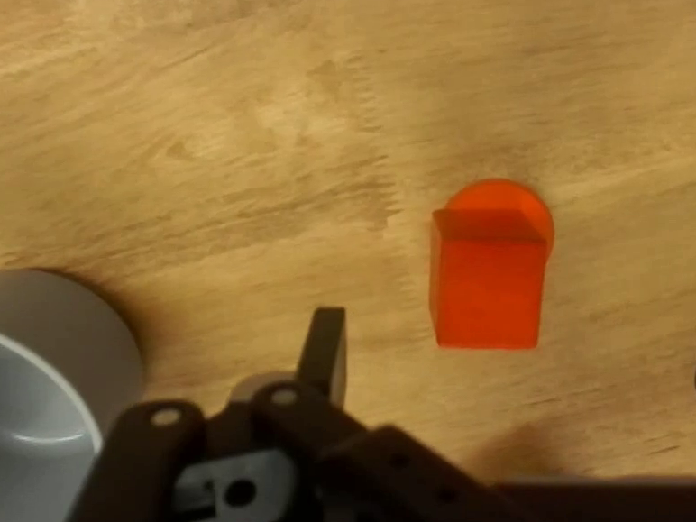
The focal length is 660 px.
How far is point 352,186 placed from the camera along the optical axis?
22.3cm

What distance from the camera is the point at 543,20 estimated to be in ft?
0.67

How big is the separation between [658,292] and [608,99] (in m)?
0.07

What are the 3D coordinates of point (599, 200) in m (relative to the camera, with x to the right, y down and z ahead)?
(0.087, -0.021, 0.222)

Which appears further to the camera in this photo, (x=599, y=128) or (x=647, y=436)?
(x=647, y=436)

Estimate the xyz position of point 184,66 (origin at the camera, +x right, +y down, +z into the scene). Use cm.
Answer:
(-5.1, -6.2, 21.3)

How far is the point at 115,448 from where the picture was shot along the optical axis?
10.3cm

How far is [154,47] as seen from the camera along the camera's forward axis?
0.21 meters

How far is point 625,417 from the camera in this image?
249 mm

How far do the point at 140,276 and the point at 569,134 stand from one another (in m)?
0.15

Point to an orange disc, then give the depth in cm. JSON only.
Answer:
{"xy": [499, 196], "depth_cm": 20.3}

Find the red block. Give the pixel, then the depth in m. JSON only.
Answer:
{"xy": [489, 297], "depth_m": 0.176}

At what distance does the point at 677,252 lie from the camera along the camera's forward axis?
227 mm

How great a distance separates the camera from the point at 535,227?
0.20 meters

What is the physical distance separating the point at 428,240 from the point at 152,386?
11.5cm

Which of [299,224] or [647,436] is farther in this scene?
[647,436]

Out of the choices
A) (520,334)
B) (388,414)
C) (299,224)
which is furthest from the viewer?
(388,414)

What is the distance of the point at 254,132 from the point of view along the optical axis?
0.22m

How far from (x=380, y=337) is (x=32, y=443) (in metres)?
0.13
